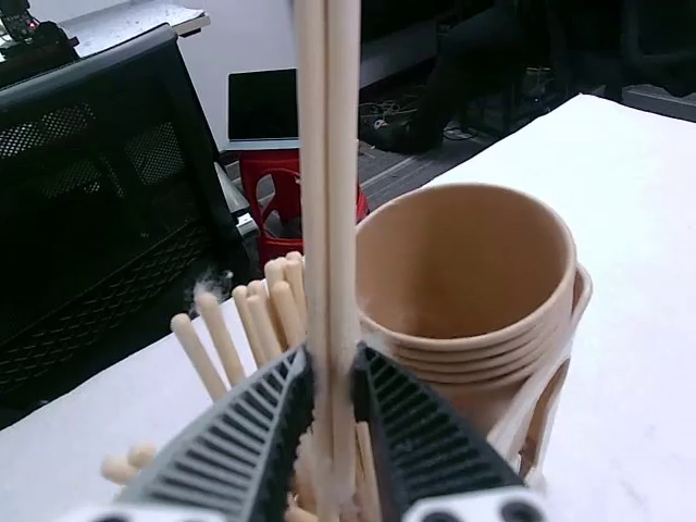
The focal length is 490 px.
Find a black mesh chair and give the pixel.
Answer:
(99, 216)

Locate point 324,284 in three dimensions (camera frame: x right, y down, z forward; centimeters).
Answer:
(-0.3, 0.7, 12.0)

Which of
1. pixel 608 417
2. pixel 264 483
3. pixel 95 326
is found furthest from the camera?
pixel 95 326

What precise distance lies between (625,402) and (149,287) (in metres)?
0.496

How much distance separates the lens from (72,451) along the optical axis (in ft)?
1.053

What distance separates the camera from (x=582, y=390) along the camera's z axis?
11.70 inches

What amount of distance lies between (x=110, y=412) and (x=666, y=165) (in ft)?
1.587

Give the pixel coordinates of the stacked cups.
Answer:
(467, 273)

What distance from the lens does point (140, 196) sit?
52.0 cm

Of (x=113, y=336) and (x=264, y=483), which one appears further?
(x=113, y=336)

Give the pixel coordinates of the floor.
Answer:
(456, 137)

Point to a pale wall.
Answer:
[235, 38]

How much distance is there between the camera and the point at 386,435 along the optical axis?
3.96 inches

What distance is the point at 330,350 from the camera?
0.423 feet

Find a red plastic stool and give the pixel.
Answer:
(273, 206)

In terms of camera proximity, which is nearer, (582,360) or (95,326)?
(582,360)

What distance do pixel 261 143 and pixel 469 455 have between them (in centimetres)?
98.2

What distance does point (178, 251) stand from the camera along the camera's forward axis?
592mm

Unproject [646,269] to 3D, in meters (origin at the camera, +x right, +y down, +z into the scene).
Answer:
(0.220, 0.010, 0.354)

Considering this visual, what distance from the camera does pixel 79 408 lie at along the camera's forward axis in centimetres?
34.5

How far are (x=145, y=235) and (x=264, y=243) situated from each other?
0.587 metres

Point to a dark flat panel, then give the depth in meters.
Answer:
(262,106), 1.020 meters

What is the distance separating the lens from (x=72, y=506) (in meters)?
0.296
